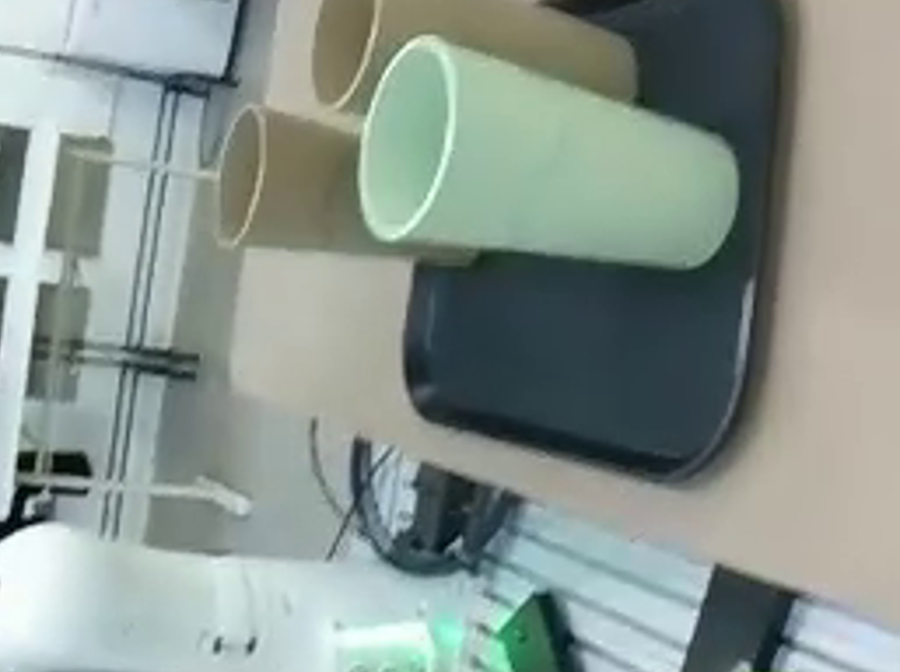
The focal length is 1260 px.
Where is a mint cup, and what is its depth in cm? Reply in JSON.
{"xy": [485, 159], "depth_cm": 49.3}
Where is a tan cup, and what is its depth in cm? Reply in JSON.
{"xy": [390, 1], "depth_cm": 57.1}
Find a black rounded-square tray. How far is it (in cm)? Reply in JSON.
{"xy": [586, 362], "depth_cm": 65.7}
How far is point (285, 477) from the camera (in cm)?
344.1
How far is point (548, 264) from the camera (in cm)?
70.7
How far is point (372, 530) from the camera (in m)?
1.119
